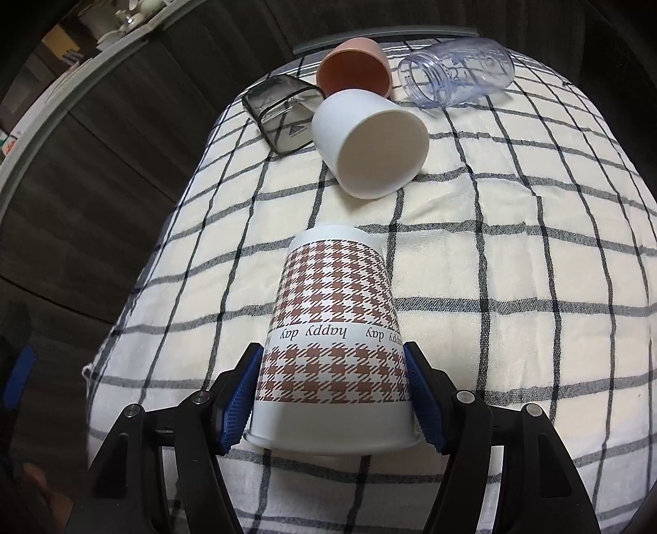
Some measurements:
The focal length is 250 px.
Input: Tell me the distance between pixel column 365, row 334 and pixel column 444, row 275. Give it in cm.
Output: 7.9
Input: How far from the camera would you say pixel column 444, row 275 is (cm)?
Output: 13.9
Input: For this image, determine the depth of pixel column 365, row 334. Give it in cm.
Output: 8.7
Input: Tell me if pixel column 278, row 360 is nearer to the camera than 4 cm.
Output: no
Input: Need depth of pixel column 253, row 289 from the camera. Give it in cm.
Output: 17.5
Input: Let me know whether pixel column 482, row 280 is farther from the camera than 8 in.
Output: no
